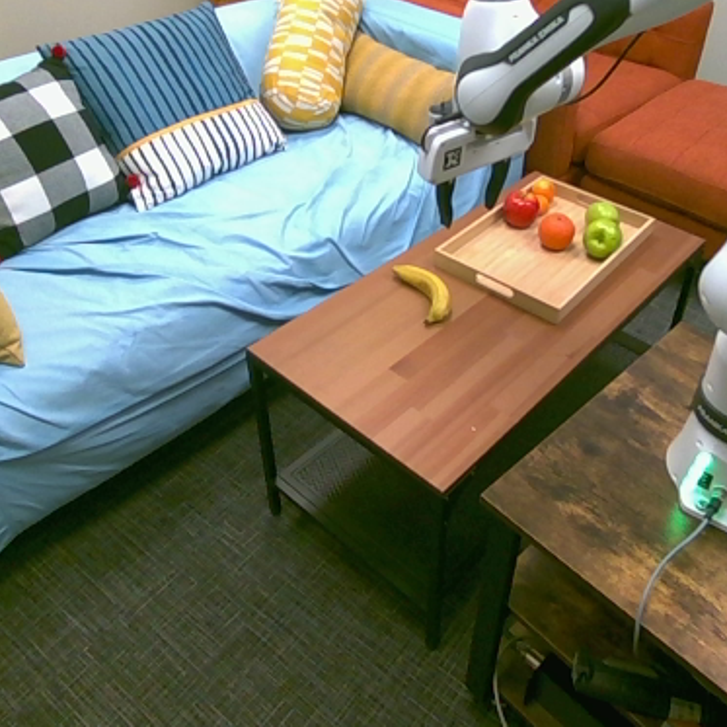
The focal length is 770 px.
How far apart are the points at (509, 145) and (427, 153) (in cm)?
15.0
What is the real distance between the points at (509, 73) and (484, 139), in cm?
23.4
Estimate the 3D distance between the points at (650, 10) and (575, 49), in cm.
8.2
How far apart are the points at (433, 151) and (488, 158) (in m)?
0.112
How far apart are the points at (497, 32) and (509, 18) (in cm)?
2.2
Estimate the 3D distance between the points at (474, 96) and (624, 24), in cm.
19.2
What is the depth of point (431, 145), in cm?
106.1
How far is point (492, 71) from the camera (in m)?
0.894
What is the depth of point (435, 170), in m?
1.077
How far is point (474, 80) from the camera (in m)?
0.910
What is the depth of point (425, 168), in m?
1.082
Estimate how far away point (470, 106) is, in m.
0.925
